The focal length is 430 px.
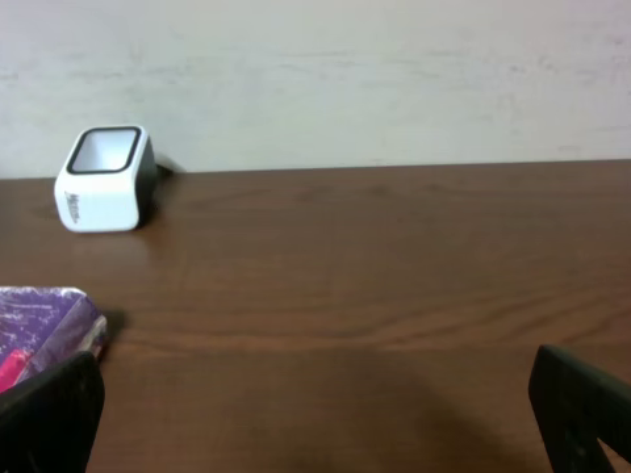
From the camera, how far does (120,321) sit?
1.167ft

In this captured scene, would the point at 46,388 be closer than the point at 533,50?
Yes

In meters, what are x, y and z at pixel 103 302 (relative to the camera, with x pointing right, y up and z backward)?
(-0.189, -0.059, -0.376)

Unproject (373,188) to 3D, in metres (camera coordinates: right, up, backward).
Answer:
(0.076, 0.062, -0.556)

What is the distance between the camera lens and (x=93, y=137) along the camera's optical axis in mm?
500

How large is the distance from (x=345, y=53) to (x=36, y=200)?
0.45m

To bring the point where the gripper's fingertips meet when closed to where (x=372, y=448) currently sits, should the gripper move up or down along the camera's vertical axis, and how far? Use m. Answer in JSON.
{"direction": "down", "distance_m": 0.092}

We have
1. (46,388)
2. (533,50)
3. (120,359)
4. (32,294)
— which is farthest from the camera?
(533,50)

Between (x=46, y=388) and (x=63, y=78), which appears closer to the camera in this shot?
(x=46, y=388)

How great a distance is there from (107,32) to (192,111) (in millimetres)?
135

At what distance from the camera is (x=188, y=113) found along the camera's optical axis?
0.57 m

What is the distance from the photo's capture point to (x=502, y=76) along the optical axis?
0.56 m

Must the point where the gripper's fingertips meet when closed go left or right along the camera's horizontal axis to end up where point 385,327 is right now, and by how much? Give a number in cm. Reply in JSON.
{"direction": "right", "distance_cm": 5.7}

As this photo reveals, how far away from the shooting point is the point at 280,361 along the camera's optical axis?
1.025ft

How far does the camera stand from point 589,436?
80mm

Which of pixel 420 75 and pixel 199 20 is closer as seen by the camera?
pixel 199 20

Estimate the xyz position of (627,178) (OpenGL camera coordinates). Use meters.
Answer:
(0.409, 0.077, -0.560)

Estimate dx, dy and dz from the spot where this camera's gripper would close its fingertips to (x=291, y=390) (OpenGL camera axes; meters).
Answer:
(-0.015, -0.071, -0.195)

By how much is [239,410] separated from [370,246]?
0.719 ft

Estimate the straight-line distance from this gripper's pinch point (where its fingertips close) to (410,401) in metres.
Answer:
0.21

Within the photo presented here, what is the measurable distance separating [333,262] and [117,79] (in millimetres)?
381

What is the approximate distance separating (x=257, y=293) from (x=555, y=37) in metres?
0.49

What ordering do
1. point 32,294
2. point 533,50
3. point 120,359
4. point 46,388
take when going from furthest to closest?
point 533,50 > point 120,359 > point 32,294 > point 46,388

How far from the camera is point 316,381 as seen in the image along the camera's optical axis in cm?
29.6

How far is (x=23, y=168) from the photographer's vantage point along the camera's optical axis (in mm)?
610

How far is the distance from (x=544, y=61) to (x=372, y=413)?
50.8 cm

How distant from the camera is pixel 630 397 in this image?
69 millimetres
